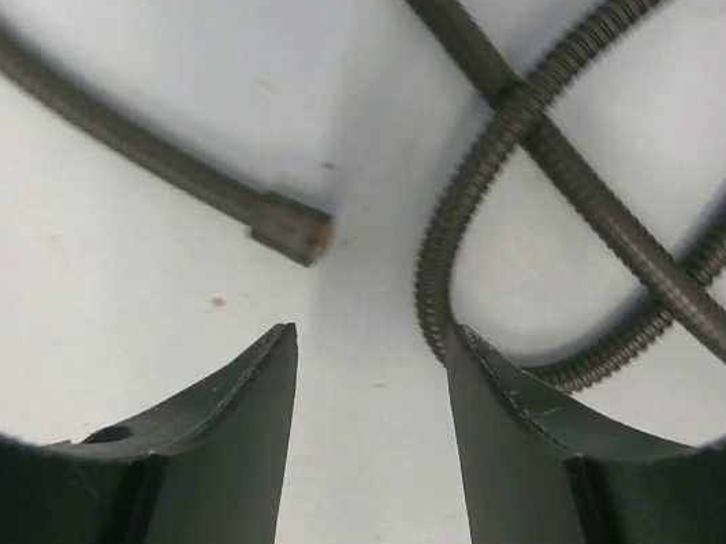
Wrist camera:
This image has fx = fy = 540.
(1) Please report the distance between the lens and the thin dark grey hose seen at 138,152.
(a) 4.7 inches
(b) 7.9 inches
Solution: (b)
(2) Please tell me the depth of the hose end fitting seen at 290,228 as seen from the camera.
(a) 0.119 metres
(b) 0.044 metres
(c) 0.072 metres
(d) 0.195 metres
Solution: (d)
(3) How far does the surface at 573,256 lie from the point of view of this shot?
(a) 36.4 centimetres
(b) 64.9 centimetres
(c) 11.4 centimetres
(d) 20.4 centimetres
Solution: (d)
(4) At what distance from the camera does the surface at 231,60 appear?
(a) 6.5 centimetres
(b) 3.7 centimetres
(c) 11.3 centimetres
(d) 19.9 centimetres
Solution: (d)
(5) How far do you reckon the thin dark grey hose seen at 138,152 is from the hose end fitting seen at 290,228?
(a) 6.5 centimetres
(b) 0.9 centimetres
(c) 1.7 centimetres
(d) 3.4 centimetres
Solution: (a)
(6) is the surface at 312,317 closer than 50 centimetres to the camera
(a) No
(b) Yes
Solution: (b)
